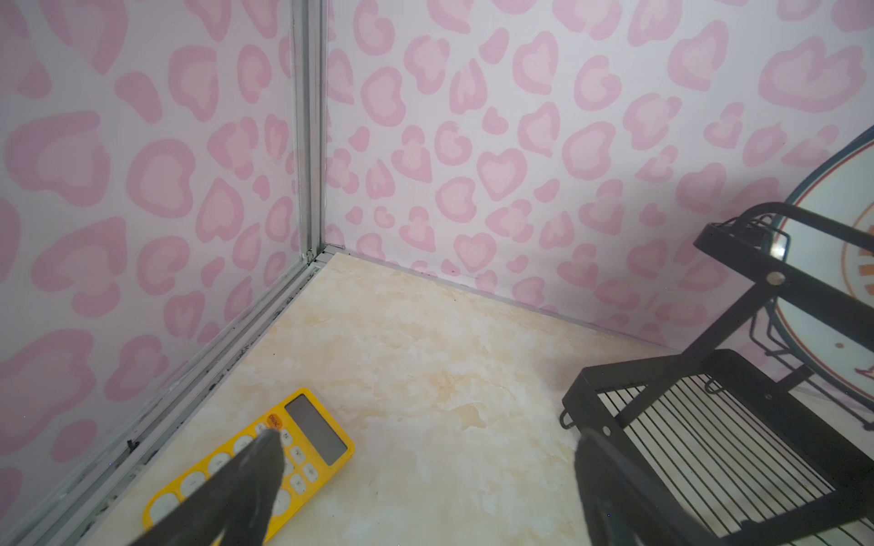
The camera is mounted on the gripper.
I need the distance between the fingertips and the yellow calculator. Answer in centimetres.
Right now, the yellow calculator is 23.0cm from the gripper tips.

